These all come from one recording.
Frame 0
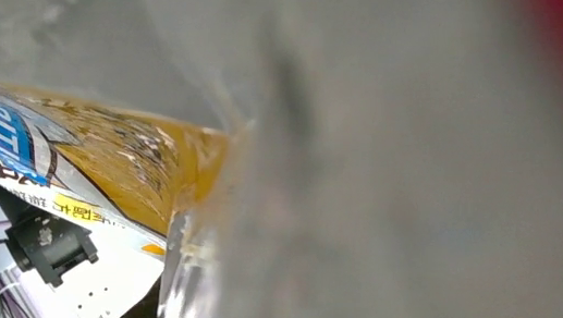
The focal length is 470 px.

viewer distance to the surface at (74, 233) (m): 0.51
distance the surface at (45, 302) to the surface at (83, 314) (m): 0.08
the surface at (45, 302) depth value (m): 0.79
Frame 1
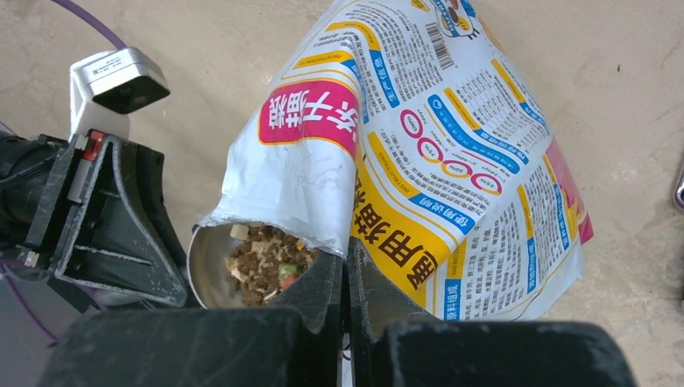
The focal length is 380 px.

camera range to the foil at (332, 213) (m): 0.13
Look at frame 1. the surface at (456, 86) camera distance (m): 0.23
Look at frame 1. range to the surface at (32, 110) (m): 0.50
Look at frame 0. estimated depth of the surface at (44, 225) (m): 0.51
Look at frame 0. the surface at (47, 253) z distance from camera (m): 0.49
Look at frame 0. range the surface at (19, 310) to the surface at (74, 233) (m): 0.41
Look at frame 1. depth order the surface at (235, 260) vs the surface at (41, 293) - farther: surface at (41, 293)
